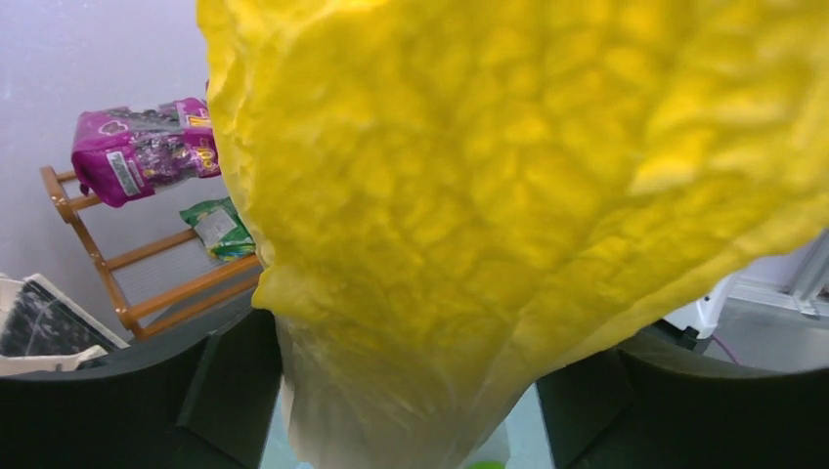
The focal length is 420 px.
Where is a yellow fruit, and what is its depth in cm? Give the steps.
Position in the image: (513, 165)
Endpoints: (253, 234), (815, 234)
Size in the image = 815 - 253 = 562 px
Physical size: about 8.5 cm
Distance = focal length * physical size / size in the image = 420 * 8.5 / 562 = 6.4 cm
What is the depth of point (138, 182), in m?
0.439
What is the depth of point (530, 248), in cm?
6.2
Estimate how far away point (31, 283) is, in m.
0.326
